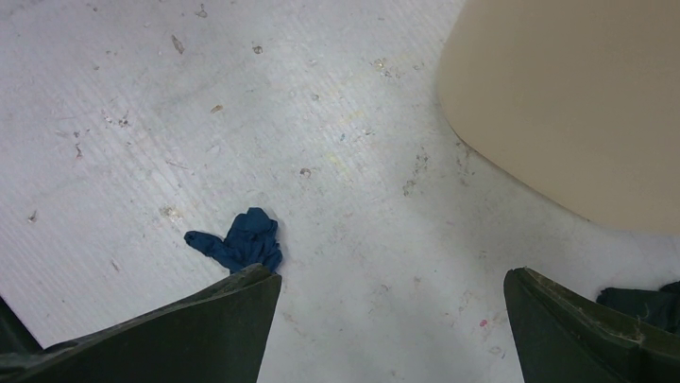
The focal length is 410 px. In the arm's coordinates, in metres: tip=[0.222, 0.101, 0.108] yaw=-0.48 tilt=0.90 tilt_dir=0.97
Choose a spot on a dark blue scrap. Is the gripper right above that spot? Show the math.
Dark blue scrap: pixel (241, 241)
Going straight down, the gripper lands at: (365, 258)
Offset right in the image: about -0.072 m
Offset up in the image: about 0.010 m
Image right, in the arm's axes = (cos(yaw), sin(yaw)) = (cos(-0.48), sin(-0.48)) = (0.887, -0.462)
Image up, in the arm's axes = (-sin(yaw), cos(yaw)) = (0.462, 0.887)
Move = offset right * image right + offset up * image up = -0.072 * (0.887, -0.462) + 0.010 * (0.462, 0.887) = (-0.059, 0.042) m
Goal = tip + move = (0.222, 0.101) + (-0.059, 0.042) = (0.163, 0.143) m
Distance to move = sqrt((-0.059)^2 + 0.042^2) = 0.072 m
Lined up (within 0.02 m)? 0.072 >= 0.02, so no
